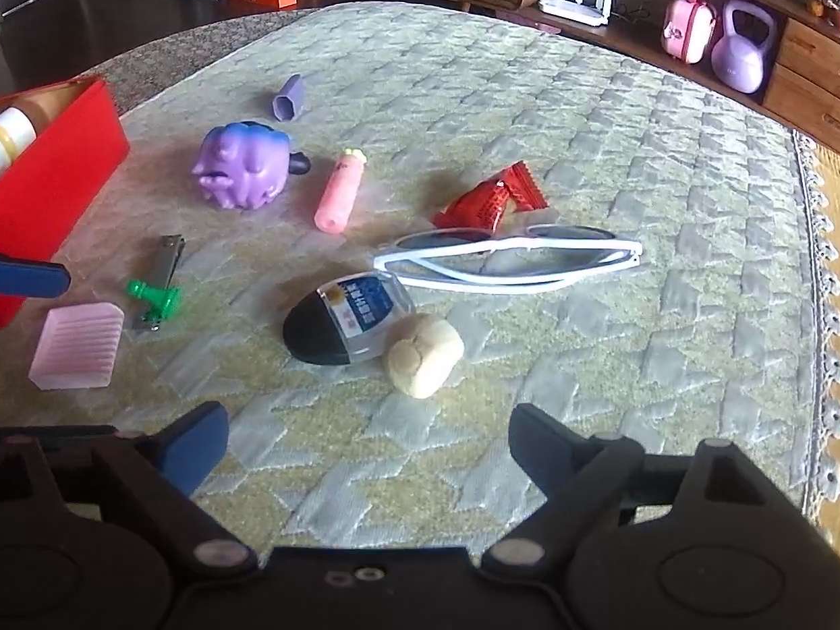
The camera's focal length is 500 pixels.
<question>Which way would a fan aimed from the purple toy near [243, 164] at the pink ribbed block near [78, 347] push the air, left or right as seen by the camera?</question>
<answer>Left</answer>
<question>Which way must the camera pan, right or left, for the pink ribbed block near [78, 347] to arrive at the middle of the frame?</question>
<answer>Left</answer>
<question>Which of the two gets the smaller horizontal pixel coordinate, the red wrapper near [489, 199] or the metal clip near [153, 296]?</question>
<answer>The metal clip</answer>
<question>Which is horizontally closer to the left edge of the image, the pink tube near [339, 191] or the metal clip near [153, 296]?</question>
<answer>The metal clip</answer>
